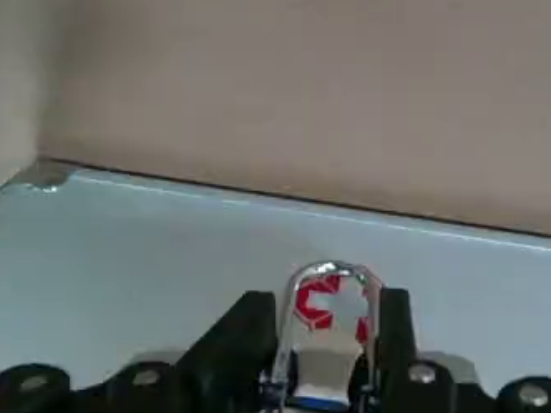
Tell me the distance between the camera and the side latch at (x=326, y=306).
16.8 centimeters.
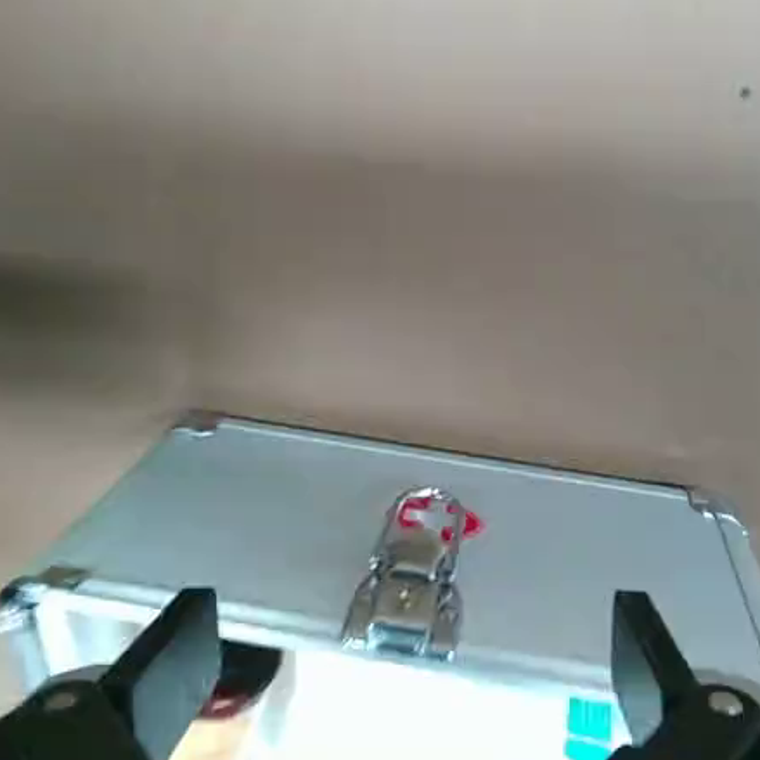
Tell me the distance between the camera and the latch at (x=409, y=563).
21.3 centimeters.
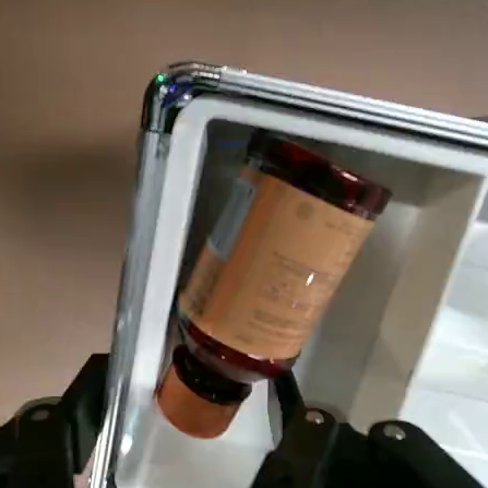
Tell me the distance between the camera and the iodophor at (x=278, y=262).
11.3 centimeters.
